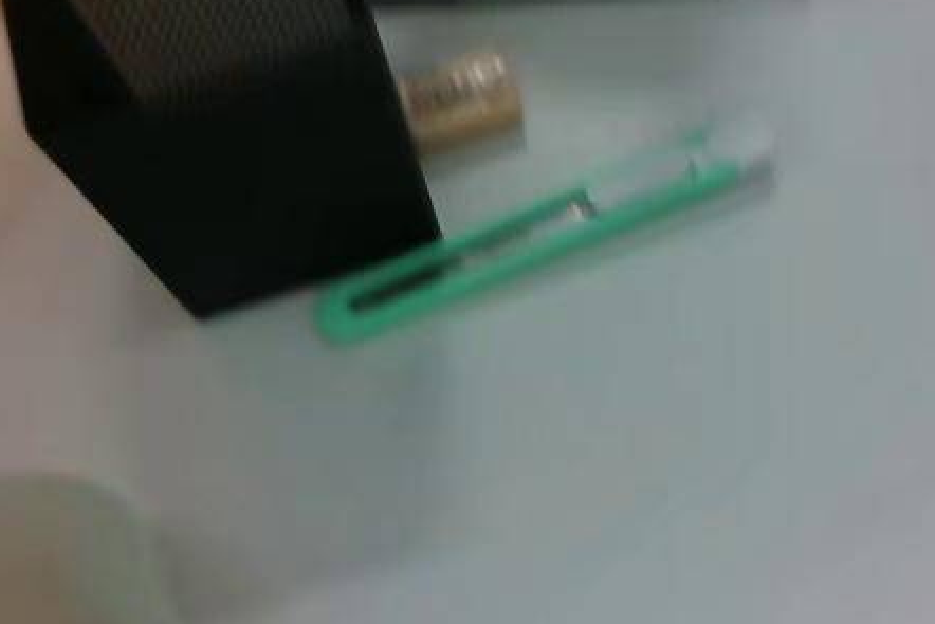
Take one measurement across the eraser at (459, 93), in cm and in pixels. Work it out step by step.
Physical size ≈ 2.5 cm
Opposite edges: (449, 61), (474, 142)
Size in pixels = √((474 − 449)² + (142 − 61)²) = 85 px
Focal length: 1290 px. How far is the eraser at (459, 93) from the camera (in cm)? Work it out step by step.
Depth = focal length × physical size ÷ size in pixels = 1290 × 2.5 ÷ 85 = 37.9 cm
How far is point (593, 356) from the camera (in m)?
0.338
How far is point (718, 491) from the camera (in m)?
0.320
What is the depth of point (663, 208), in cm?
35.0
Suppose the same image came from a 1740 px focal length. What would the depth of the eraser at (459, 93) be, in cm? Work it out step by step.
Depth = focal length × physical size ÷ size in pixels = 1740 × 2.5 ÷ 85 = 51.2 cm
